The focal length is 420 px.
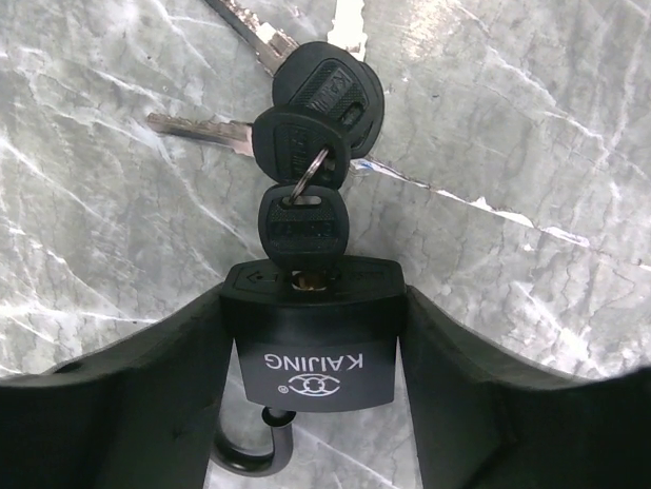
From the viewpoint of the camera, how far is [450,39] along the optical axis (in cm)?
11.7

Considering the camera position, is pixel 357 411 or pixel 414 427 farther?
pixel 357 411

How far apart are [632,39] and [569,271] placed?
2.93 inches

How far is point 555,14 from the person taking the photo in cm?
11.4

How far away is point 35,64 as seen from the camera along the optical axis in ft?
0.401

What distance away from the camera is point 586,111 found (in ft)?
0.408

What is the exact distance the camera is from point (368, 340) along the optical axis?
0.127 meters

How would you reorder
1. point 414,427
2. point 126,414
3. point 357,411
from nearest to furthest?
point 126,414 < point 414,427 < point 357,411

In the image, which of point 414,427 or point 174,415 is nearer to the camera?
point 174,415

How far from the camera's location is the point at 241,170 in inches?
5.26

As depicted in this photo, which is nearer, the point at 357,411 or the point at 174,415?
the point at 174,415

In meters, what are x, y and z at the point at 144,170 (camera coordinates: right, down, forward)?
(-0.059, -0.024, 0.134)

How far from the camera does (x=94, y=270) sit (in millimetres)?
149

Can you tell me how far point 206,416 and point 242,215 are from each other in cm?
6.3

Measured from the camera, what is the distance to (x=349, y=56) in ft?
0.356

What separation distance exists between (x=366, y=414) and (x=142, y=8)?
6.50 inches

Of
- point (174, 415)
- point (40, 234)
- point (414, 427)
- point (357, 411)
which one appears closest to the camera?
point (174, 415)

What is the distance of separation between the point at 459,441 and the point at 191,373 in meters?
0.066

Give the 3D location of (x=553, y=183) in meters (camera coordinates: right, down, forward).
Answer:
(0.075, -0.020, 0.134)

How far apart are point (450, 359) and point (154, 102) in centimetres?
11.1

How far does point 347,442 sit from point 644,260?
0.137m

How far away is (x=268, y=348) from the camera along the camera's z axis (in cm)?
12.9

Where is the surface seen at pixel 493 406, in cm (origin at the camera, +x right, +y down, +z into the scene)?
(2.5, 2.4, 6.1)
